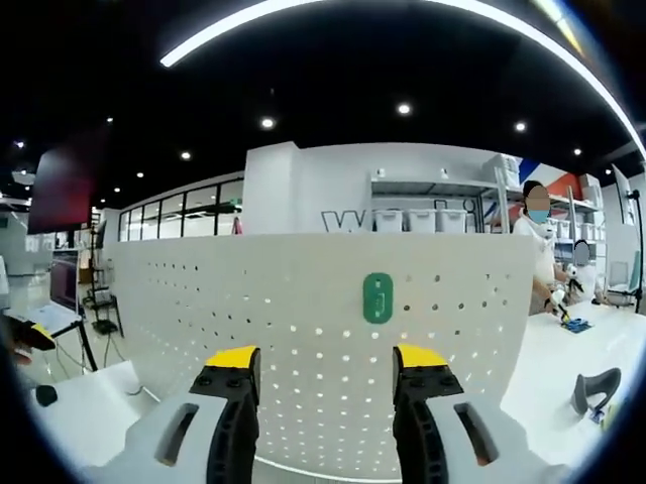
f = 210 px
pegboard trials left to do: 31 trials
(1) I need the width of the item @ (379, 297).
Solution: 2.8 centimetres.
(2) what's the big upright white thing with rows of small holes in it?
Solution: it's a pegboard panel.
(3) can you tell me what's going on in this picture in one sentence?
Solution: a gripper with yellow-tipped fingers faces a white perforated board with a green piece on it, in a workspace with a black ceiling, shelves and people working at a table on the right.
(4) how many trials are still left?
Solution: there are 31 trials left.
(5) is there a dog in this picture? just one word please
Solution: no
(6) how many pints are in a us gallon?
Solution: there are 8 pints in a us gallon.
(7) Please report the distance between the lens and the upright white perforated plate @ (302, 333).
Solution: 19.1 centimetres.
